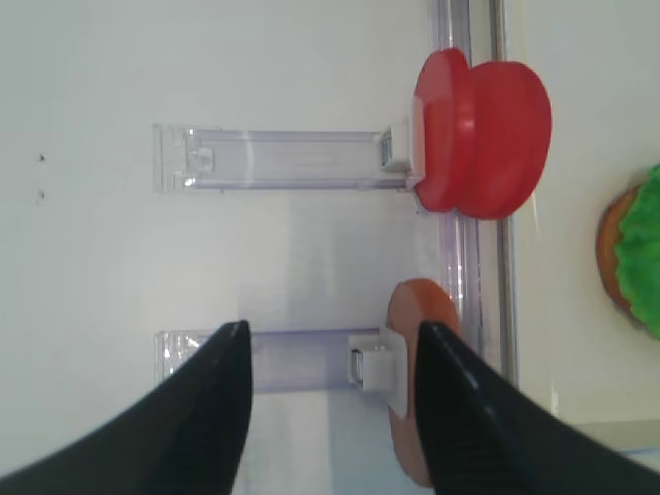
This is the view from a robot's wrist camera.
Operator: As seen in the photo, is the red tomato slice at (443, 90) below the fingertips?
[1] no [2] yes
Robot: 1
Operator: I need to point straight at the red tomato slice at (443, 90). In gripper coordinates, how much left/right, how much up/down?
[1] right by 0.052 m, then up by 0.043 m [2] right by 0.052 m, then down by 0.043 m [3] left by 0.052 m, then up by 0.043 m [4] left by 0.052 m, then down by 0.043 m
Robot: 1
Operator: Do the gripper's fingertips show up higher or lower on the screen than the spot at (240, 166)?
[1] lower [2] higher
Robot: 1
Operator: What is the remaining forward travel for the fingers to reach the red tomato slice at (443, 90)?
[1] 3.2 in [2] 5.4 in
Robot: 2
